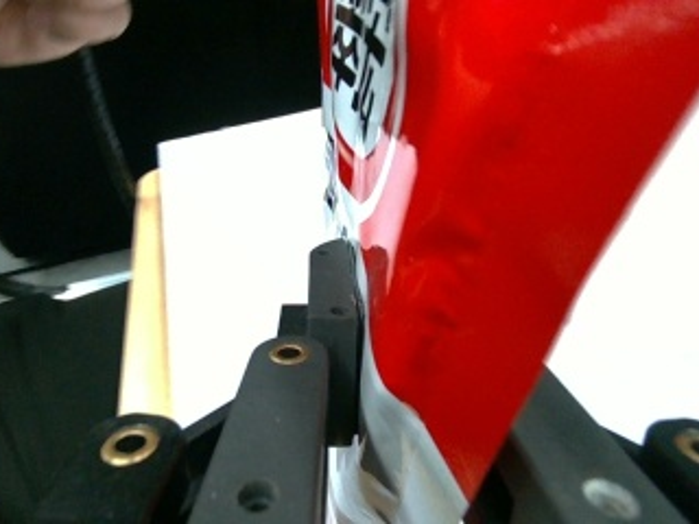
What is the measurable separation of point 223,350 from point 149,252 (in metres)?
0.11

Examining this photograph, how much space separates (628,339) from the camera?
0.723 feet

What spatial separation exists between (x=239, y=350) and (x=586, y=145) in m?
0.22

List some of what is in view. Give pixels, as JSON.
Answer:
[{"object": "red film", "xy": [475, 239]}]

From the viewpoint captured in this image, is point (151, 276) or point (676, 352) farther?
point (151, 276)

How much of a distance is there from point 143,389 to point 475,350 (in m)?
0.21

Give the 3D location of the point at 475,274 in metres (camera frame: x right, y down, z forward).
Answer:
(0.013, 0.001, 0.048)

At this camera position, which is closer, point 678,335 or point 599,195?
point 599,195

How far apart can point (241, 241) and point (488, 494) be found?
0.846ft

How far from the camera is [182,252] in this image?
11.85 inches

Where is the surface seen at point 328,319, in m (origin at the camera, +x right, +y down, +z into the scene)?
(-0.004, 0.010, 0.085)

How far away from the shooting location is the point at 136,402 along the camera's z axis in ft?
0.71

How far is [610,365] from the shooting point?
211mm

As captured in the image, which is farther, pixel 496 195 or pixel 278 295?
pixel 278 295

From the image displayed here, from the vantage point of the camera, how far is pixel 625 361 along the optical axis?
21.2cm

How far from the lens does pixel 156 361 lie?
0.771 ft

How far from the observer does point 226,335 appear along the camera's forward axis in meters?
0.24

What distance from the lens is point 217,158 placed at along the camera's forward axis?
0.40 metres
